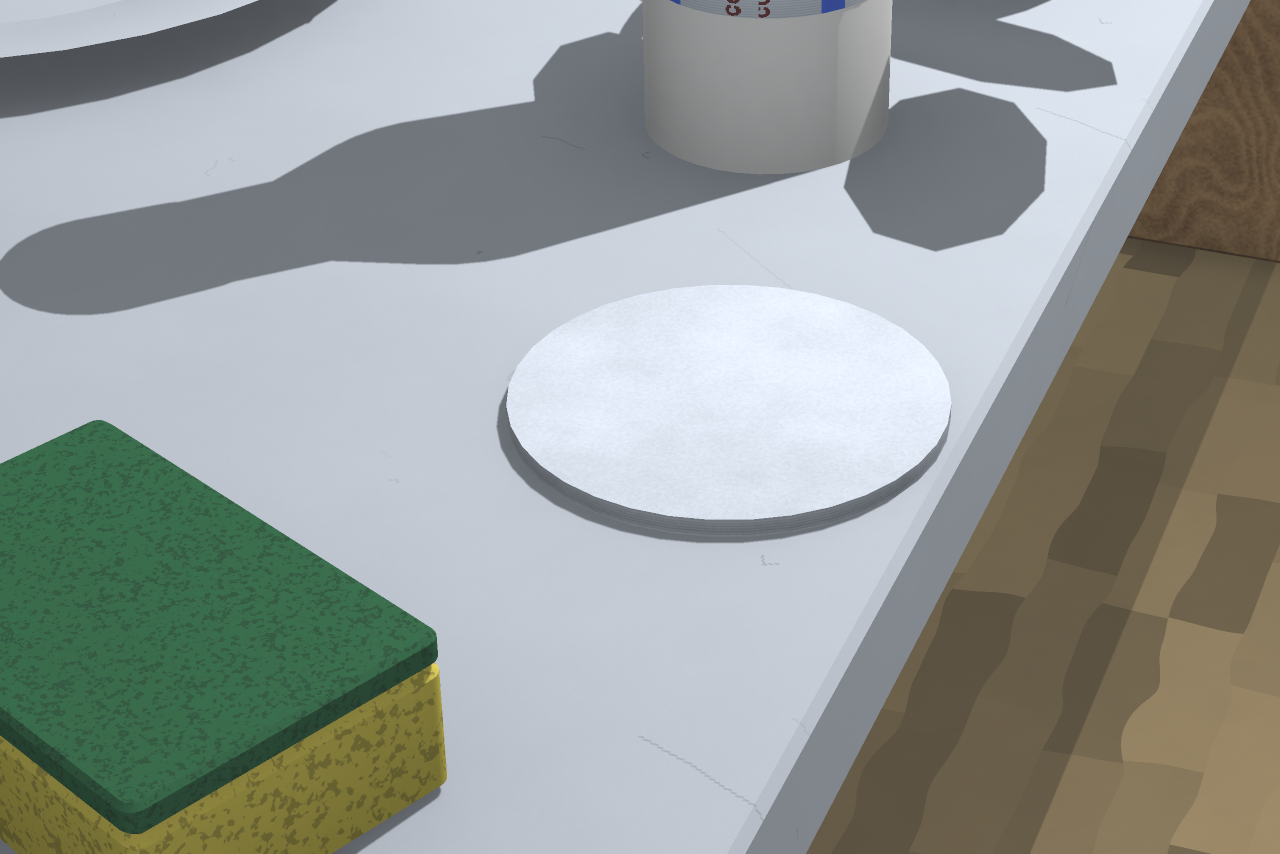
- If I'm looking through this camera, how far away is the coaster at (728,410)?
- 21.2 inches
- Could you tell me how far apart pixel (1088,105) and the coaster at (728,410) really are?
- 6.8 inches
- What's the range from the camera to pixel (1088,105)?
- 26.0 inches
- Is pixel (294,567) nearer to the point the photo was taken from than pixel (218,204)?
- yes
